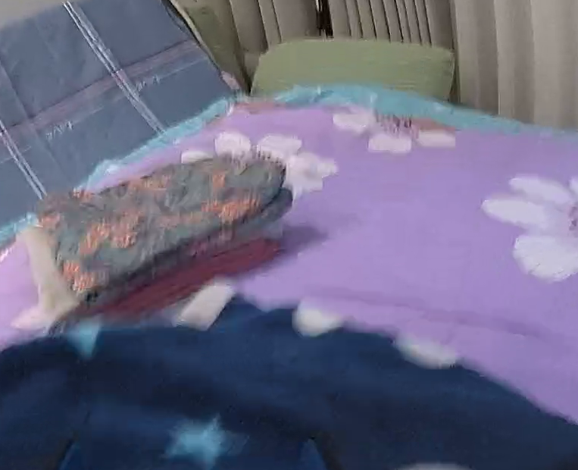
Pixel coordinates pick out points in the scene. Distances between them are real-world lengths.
Operator: Work out how far point column 551, row 395 is from point column 526, row 283.
Robot: approximately 10.2cm
Operator: As seen in the photo, which lies farther from the camera: point column 526, row 283 or point column 551, row 395?
Robot: point column 526, row 283
Operator: Where along the depth axis is point column 466, row 7, counting from the camera?
Robot: approximately 97.2cm
Operator: I'd like the distance from the camera to point column 204, row 76.
Robot: approximately 117.4cm
Operator: Estimate the distance from the camera to point column 417, row 54.
Robot: approximately 100.5cm
Operator: Is point column 247, row 45 or point column 439, row 240 the nearer one?
Robot: point column 439, row 240
Operator: What's the as-the-crow-flies distance from point column 247, row 45 to point column 204, row 76?
Robot: approximately 37.8cm
